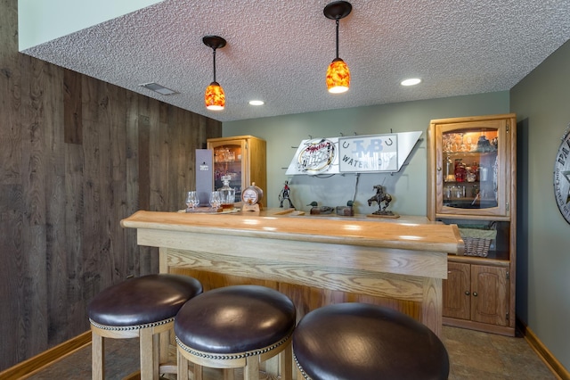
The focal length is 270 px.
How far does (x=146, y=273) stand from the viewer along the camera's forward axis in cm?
295

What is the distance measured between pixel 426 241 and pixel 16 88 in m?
2.83

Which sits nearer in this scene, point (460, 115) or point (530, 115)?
point (530, 115)

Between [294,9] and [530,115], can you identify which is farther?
[530,115]

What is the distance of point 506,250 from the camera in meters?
2.70

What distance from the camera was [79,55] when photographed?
2025mm

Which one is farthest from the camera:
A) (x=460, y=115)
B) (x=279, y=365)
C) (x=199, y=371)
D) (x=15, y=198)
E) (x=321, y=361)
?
(x=460, y=115)

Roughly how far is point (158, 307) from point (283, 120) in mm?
3058

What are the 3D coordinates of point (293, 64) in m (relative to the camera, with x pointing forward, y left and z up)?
(2.19, -0.07, 1.03)

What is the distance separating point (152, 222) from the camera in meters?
1.57

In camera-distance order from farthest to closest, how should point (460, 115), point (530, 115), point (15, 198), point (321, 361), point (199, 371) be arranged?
point (460, 115) → point (530, 115) → point (15, 198) → point (199, 371) → point (321, 361)

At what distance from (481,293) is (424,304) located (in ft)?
6.03

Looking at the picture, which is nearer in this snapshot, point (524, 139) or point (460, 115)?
point (524, 139)

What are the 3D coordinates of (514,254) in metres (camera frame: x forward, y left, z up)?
(2.43, -2.10, -0.59)

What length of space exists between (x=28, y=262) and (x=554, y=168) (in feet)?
13.1

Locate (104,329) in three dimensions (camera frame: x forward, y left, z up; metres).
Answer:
(1.19, 0.81, -0.62)

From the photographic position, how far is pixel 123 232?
2686mm

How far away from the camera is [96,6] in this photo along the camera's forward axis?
1.61 m

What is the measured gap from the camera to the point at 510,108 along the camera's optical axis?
278cm

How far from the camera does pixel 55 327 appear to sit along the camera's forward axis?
2.15 metres

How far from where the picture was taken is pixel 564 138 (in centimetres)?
187

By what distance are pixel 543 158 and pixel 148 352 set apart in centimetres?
306

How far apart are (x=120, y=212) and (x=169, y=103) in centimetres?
143
